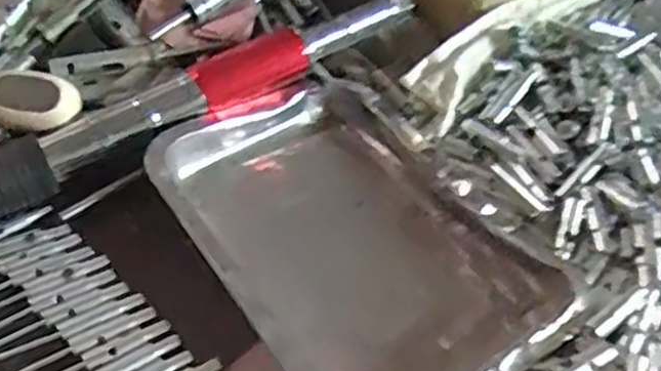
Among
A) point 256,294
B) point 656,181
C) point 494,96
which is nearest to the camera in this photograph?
point 256,294

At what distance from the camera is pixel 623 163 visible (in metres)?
0.489

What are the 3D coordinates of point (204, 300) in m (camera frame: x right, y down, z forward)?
(-0.075, 0.068, 0.419)

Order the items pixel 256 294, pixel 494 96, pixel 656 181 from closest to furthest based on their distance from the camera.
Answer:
pixel 256 294, pixel 656 181, pixel 494 96

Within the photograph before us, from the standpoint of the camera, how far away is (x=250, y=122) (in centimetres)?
50.8

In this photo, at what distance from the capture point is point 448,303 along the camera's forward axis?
44.1 centimetres

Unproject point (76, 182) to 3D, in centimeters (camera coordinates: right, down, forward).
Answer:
(-16.6, -0.2, 45.5)

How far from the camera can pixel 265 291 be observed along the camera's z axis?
1.415ft

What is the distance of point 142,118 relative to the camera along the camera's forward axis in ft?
1.546

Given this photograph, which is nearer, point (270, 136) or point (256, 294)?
point (256, 294)

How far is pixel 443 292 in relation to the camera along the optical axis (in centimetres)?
44.7

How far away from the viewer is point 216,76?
0.497 meters

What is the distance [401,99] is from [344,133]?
0.056m

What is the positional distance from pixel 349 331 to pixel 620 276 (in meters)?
0.172

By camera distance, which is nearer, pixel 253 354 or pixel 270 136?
pixel 253 354

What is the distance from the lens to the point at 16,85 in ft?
1.491

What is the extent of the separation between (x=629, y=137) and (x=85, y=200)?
1.214 feet

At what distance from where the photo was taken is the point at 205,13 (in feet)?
1.780

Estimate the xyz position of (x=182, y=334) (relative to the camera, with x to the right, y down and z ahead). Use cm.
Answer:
(-8.5, 8.5, 40.4)

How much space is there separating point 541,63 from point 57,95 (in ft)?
1.157

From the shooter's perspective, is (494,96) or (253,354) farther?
(494,96)

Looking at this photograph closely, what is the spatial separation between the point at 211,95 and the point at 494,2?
0.235 meters

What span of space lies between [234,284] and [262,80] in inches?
6.27
